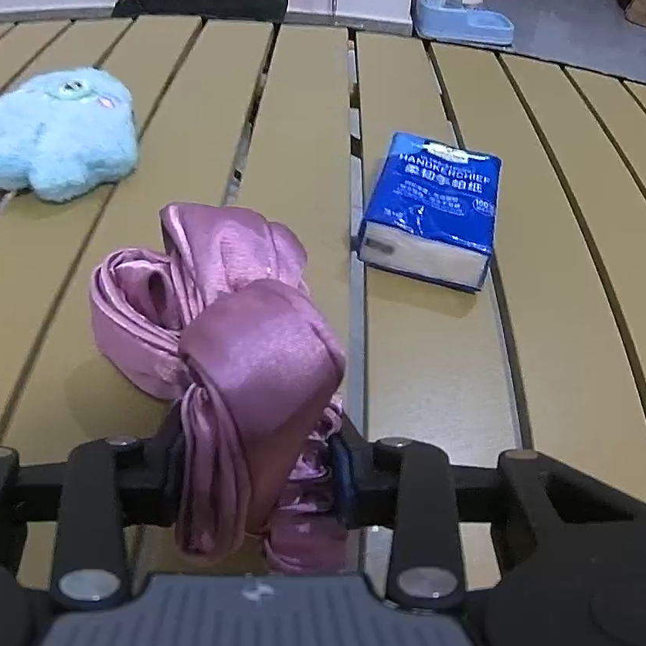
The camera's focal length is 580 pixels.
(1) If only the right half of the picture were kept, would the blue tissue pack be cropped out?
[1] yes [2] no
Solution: 2
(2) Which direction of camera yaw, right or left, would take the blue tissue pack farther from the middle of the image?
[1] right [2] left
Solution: 2
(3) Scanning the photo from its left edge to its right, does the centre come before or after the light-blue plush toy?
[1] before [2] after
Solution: 2
